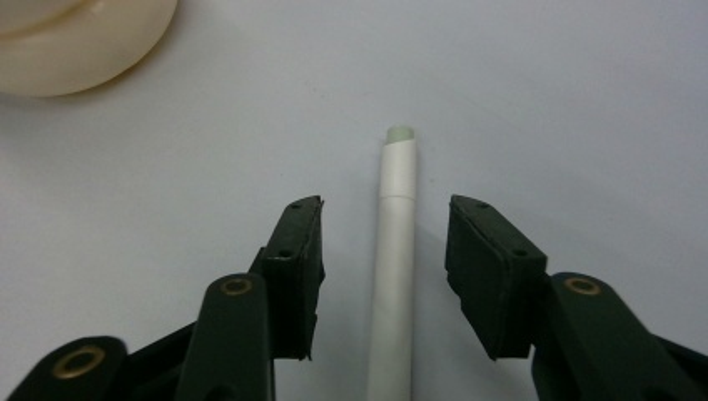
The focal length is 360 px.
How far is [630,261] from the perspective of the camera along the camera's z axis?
0.123m

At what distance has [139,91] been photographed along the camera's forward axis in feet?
0.517

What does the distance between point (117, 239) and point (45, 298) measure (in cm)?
3.0

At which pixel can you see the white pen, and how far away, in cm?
(394, 276), 12.2 cm

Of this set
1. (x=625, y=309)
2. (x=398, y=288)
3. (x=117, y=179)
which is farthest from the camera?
(x=117, y=179)

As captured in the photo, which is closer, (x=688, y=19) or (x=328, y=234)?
(x=328, y=234)

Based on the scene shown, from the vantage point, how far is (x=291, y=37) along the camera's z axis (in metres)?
0.163

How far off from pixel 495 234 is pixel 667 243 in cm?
9.1

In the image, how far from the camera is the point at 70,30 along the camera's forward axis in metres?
0.128

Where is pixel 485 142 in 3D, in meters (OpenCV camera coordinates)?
(0.051, -0.022, 0.141)

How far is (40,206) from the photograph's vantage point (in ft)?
0.463

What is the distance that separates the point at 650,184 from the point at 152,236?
0.604 ft

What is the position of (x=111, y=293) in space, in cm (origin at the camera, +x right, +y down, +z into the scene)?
(-8.6, 3.3, 12.8)

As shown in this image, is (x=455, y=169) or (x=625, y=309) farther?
(x=455, y=169)

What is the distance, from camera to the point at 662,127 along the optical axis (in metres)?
0.139

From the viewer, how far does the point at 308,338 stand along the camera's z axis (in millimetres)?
75

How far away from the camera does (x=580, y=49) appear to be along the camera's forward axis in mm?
153

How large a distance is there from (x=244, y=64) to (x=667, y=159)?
173 mm
